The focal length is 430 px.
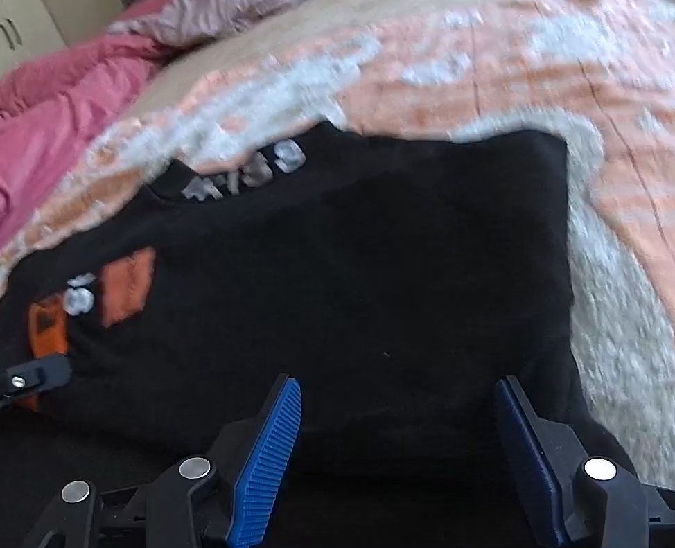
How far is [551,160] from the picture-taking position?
16.8 cm

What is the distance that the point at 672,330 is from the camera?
0.110m

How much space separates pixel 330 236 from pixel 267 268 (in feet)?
0.115

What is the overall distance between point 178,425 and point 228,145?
0.268 m

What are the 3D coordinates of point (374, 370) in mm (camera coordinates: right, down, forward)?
(12, 33, 142)

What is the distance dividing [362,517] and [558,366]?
0.073 metres

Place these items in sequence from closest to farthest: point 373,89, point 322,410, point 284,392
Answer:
point 284,392
point 322,410
point 373,89

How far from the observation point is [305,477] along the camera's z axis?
126 mm

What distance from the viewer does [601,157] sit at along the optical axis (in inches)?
7.09

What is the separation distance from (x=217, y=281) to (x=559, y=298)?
16.3cm

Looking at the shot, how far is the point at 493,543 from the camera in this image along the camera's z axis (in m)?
0.090

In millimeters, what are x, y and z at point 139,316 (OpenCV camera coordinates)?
(-112, 23, 220)

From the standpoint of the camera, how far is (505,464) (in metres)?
0.100

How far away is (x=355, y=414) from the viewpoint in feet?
0.419

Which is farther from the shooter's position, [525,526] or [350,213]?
[350,213]

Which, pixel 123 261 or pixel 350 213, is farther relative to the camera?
pixel 123 261

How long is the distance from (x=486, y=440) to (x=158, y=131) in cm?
51.6

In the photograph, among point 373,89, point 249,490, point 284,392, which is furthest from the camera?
point 373,89

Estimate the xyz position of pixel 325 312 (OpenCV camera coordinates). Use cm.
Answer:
(-0.5, 1.6, 17.6)

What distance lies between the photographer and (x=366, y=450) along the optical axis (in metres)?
0.116

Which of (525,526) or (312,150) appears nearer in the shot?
(525,526)

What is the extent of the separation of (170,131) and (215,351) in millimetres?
369

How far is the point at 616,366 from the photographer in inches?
4.48
